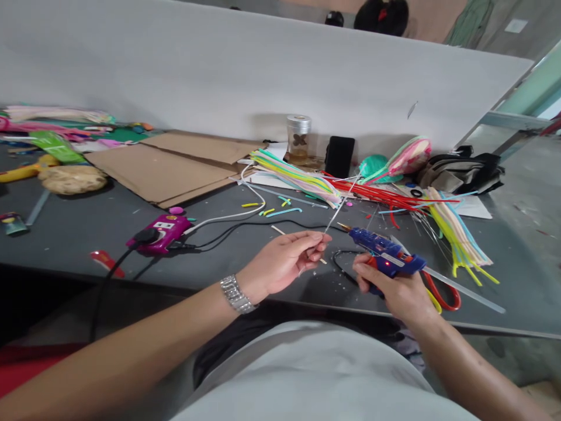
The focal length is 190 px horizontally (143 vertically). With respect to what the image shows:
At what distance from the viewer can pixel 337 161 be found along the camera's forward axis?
56.5 centimetres

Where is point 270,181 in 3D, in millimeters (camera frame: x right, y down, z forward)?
(-23, -116, 586)

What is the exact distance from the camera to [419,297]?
0.192 meters

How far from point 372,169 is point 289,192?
291 millimetres

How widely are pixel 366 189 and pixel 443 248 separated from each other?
28.0 centimetres

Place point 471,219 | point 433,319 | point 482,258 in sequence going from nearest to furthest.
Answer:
point 433,319, point 482,258, point 471,219

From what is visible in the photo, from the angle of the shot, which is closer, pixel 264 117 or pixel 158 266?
pixel 158 266

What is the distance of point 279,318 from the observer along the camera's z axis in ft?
1.451

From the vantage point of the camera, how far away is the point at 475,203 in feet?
1.597

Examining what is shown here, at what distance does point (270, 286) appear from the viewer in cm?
24.3

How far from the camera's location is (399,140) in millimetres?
550

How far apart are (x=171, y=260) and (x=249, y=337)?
0.833ft

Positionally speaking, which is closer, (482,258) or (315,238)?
(315,238)

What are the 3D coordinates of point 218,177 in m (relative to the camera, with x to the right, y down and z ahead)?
(-0.164, -0.124, 0.589)

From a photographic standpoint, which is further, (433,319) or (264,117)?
(264,117)

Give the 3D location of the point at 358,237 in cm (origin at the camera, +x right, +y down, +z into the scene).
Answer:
(10.2, 4.7, 23.2)

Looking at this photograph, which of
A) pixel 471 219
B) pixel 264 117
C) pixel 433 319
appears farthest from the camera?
pixel 264 117

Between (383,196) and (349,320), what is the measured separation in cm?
42.4

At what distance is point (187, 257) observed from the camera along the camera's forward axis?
42.6cm

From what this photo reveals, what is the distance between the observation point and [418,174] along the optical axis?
0.556 meters

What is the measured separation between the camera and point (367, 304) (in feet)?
1.037

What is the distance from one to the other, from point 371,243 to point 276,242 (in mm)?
130

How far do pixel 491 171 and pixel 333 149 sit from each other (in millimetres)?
475
